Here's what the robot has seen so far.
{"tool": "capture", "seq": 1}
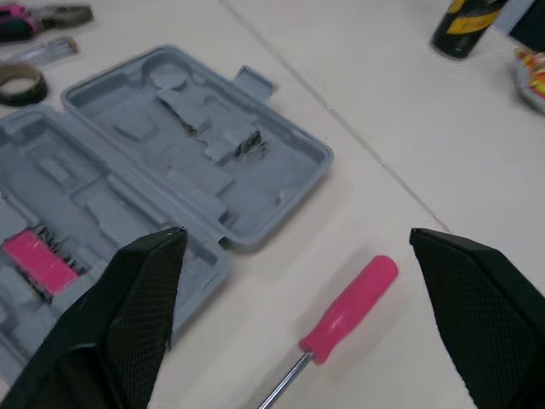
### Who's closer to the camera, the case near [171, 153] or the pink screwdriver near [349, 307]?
The pink screwdriver

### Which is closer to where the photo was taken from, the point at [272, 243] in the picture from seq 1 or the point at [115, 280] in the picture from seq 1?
The point at [115, 280] in the picture from seq 1

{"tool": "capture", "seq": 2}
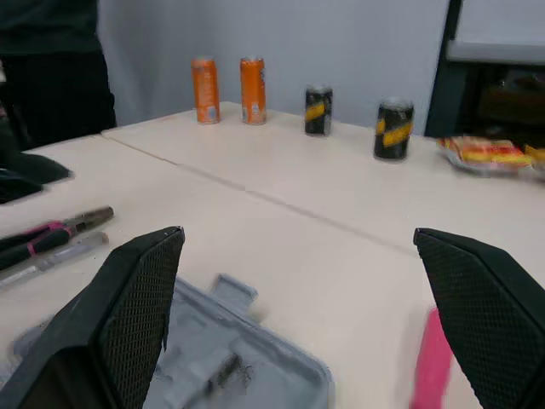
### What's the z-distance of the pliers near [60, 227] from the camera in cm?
36.2cm

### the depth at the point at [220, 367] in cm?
21.3cm

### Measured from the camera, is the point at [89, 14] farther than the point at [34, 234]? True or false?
True

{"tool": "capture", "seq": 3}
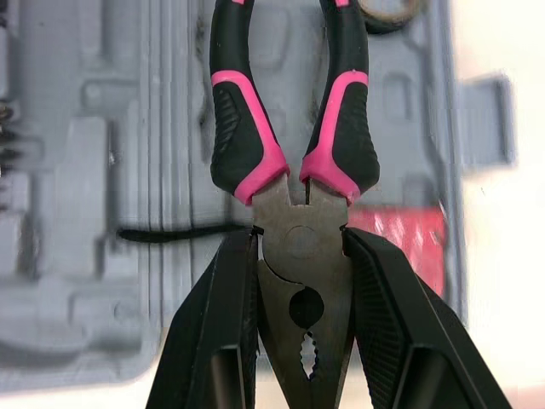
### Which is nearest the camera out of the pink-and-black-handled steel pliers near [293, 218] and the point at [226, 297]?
The point at [226, 297]

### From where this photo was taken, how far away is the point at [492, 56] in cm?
16.1cm

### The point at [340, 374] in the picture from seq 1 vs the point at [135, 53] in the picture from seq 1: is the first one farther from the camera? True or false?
False

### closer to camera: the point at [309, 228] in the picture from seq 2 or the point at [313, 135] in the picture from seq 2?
The point at [309, 228] in the picture from seq 2

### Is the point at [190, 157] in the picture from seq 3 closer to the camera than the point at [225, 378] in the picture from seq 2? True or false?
True

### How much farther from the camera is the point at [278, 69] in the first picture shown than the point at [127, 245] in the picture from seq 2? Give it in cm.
26.7cm

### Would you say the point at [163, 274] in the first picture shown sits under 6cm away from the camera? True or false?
False

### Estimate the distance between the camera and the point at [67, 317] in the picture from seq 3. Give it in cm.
12.6cm

